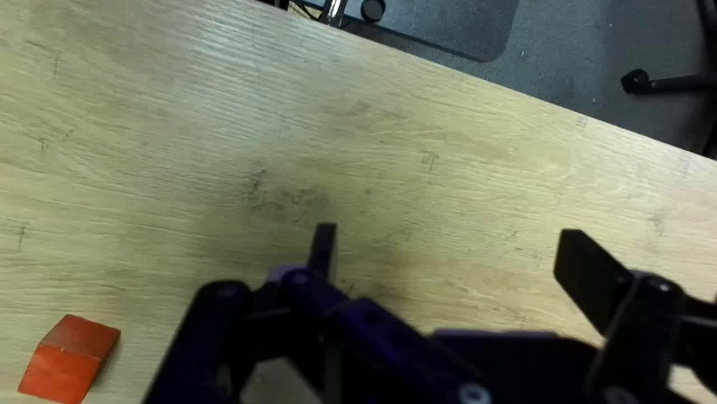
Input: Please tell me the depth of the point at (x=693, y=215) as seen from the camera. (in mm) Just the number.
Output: 422
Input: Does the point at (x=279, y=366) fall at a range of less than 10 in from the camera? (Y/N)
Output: N
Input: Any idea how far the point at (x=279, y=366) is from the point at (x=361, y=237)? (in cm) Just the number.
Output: 12.9
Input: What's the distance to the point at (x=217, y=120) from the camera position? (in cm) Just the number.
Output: 30.4
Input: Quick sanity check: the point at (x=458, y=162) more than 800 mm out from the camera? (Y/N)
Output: N
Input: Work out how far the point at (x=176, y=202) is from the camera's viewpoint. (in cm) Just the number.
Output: 30.8
